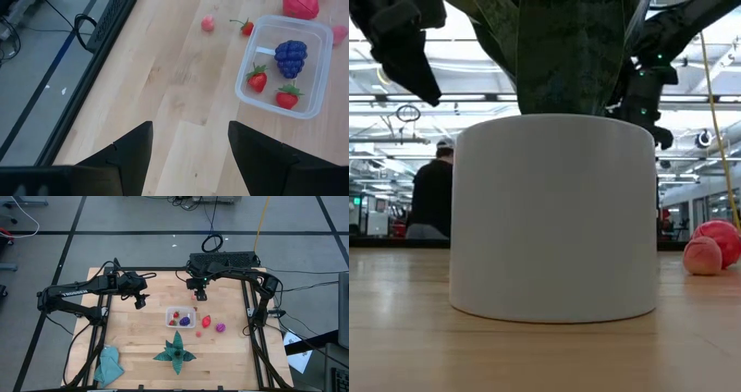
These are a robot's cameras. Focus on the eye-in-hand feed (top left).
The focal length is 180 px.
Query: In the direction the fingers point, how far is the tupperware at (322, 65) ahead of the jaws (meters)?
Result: 0.178
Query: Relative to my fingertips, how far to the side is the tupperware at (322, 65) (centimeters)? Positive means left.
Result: -21.7
